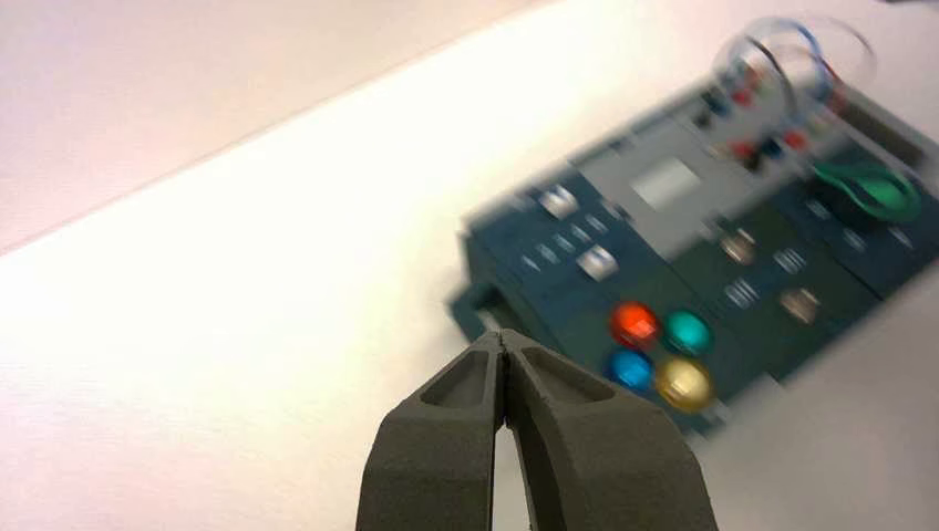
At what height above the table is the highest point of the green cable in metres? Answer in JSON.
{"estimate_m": 0.107}

